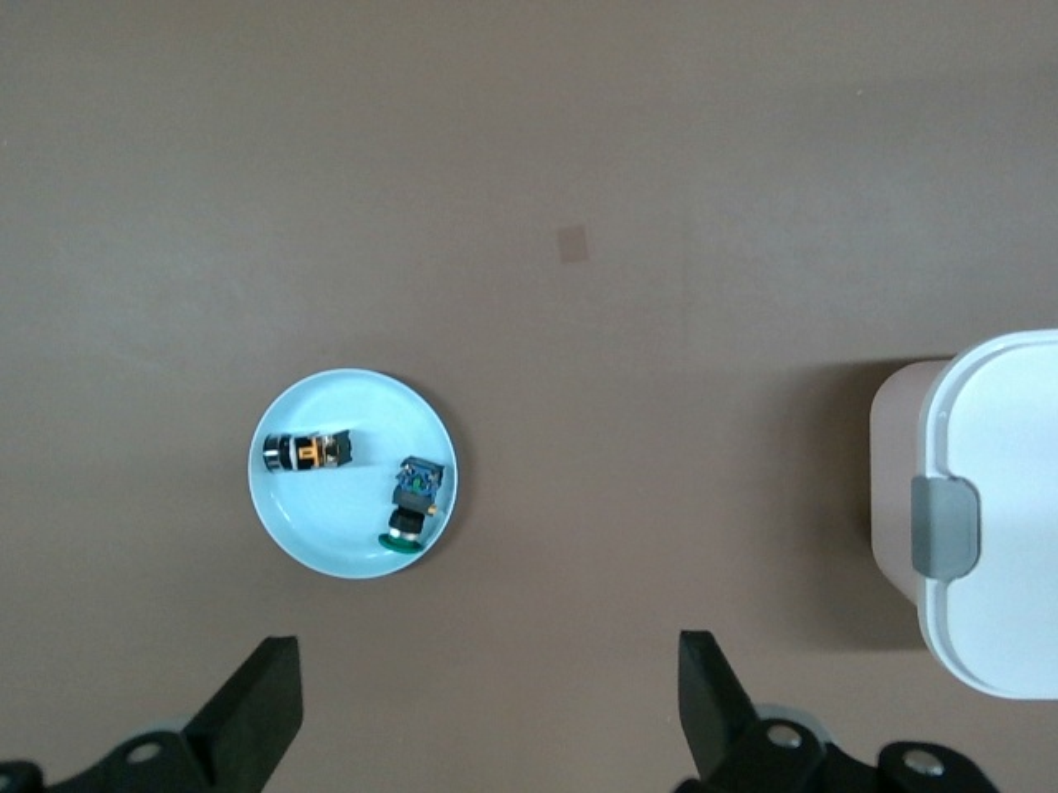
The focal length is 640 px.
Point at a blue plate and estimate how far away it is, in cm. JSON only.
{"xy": [324, 516], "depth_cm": 58.1}
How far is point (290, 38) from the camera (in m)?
0.547
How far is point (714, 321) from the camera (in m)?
0.547
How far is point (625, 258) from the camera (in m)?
0.547
